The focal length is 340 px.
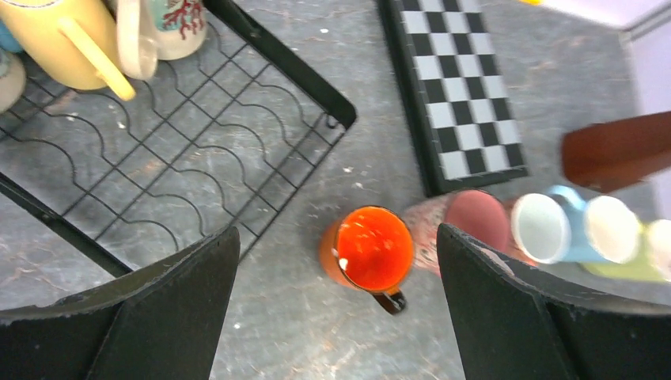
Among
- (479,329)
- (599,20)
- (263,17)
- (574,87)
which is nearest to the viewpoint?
(479,329)

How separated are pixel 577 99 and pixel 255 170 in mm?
586

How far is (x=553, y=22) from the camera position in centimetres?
63.6

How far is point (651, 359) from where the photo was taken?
5.0cm

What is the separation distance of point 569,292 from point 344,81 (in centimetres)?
43.7

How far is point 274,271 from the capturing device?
1.302ft

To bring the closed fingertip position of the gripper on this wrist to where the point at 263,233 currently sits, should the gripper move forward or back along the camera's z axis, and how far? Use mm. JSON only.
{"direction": "forward", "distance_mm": 246}

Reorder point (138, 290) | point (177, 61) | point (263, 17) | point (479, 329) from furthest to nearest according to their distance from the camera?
point (263, 17) → point (177, 61) → point (479, 329) → point (138, 290)

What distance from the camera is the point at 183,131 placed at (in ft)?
1.239

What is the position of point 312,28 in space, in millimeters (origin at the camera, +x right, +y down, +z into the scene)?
(-39, -227, 476)

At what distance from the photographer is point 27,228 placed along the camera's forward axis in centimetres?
33.5

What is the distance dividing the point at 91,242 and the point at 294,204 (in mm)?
209

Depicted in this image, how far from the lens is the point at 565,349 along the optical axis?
2.53 inches

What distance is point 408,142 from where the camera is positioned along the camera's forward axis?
0.486 meters

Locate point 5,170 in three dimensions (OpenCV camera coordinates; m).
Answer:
(-0.321, -0.020, 0.324)

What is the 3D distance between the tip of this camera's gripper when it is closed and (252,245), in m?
0.264

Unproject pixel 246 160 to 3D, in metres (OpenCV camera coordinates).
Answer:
(-0.108, -0.035, 0.392)

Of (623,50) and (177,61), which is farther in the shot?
(623,50)

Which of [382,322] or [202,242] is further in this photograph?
[382,322]

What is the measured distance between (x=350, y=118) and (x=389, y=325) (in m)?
0.258

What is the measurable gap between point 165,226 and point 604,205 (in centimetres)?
51.8

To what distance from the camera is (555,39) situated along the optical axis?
628 millimetres

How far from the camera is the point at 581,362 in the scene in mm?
61

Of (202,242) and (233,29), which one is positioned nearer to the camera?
(202,242)

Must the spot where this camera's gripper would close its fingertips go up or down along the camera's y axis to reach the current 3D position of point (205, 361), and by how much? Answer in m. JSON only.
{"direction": "down", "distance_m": 0.037}

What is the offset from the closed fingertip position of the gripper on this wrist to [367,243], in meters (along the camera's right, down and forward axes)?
(0.034, 0.045, 0.268)

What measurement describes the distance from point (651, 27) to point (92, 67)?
95.8 centimetres
